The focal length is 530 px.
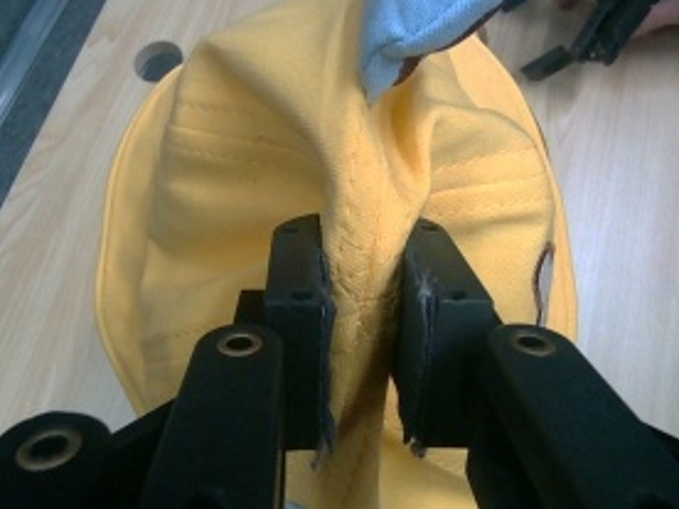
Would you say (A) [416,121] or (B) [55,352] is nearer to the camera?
(A) [416,121]

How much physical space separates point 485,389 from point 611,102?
50.6cm

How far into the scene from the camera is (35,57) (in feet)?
4.071

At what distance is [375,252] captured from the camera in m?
0.094

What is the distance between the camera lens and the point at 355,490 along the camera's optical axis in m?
0.105

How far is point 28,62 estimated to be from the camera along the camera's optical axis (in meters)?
1.236

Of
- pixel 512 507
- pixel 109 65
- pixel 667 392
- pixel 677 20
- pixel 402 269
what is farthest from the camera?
pixel 109 65

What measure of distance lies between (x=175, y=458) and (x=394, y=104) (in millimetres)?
71

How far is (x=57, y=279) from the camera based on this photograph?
452mm

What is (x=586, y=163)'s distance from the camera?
480 mm

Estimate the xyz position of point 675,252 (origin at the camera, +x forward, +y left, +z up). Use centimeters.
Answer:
(45.5, -27.5, 0.2)

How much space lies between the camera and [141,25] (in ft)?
1.758

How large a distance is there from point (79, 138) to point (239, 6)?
21.3 cm

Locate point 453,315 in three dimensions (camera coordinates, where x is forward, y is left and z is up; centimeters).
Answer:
(8.1, -1.7, -0.9)

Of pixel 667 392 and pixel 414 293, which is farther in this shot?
pixel 667 392

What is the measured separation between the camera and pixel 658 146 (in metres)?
0.485

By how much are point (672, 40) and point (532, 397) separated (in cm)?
58.2

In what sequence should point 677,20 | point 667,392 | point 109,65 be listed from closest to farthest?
point 667,392 → point 677,20 → point 109,65

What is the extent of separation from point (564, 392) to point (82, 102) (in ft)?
1.810

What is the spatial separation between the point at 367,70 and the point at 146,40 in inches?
20.51

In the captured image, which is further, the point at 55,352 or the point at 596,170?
the point at 596,170

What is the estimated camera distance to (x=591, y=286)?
0.445m

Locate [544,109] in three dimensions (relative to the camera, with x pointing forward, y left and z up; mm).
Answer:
(498, -187, 134)
